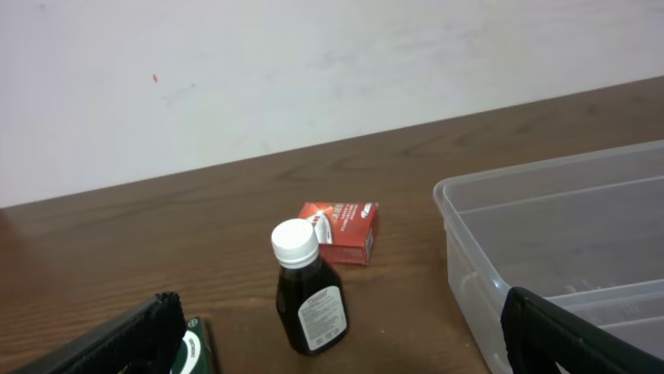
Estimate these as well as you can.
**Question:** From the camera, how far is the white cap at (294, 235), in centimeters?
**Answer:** 22.2

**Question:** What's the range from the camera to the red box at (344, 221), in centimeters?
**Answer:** 35.1

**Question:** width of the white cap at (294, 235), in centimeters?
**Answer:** 2.9

